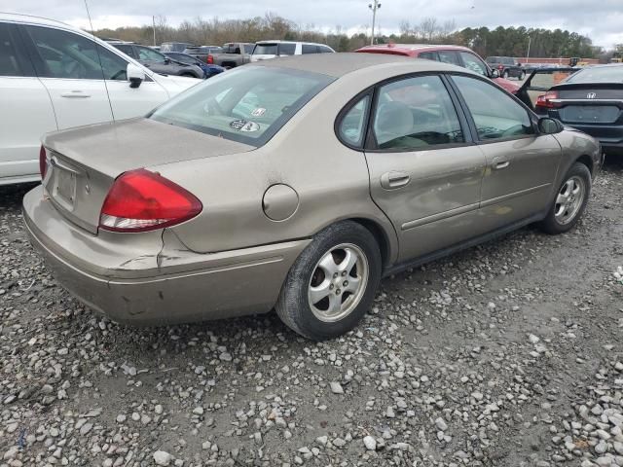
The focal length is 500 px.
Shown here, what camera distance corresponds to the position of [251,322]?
2.94 m

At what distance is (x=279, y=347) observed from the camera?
2746 mm

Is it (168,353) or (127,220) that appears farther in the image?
(168,353)

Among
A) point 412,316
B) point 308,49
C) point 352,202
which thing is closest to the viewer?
point 352,202

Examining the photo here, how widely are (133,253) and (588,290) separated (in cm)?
307

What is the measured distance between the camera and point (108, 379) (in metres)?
2.44

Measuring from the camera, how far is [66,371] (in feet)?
8.16

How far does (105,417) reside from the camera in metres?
2.22

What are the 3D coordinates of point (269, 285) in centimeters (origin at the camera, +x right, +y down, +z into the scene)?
(-20, 25, 241)

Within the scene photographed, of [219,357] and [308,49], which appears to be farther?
[308,49]

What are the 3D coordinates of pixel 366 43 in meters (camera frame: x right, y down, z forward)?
(7.16, -24.78, 65.25)

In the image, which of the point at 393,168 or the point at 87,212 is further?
the point at 393,168

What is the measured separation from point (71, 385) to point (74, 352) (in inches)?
10.3

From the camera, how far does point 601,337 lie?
9.71ft

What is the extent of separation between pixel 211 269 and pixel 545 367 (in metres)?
1.83

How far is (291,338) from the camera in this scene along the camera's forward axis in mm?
2828

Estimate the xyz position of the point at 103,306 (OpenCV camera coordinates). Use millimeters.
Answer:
(-904, 320, 2180)

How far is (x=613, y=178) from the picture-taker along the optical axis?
647 centimetres

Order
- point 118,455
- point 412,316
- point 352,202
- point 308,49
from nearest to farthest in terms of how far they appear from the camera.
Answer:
point 118,455 → point 352,202 → point 412,316 → point 308,49

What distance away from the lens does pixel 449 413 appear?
2.33 metres

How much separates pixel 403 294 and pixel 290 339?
3.09ft

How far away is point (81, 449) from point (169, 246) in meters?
0.91

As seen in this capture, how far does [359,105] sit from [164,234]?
4.26 ft
